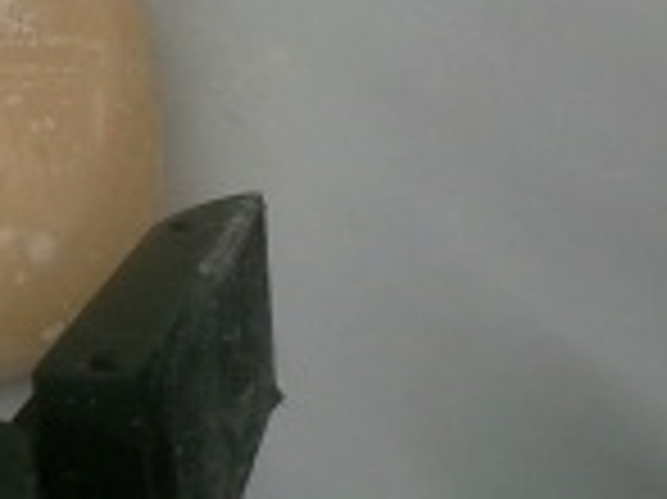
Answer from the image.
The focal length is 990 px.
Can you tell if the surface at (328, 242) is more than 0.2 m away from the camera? No.
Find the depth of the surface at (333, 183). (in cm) 15.1 cm.
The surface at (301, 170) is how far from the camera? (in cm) 15.3 cm.
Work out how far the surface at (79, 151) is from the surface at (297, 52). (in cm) 4.6 cm.
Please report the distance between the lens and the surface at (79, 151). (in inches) 5.2 in.
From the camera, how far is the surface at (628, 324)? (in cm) 13.7 cm.
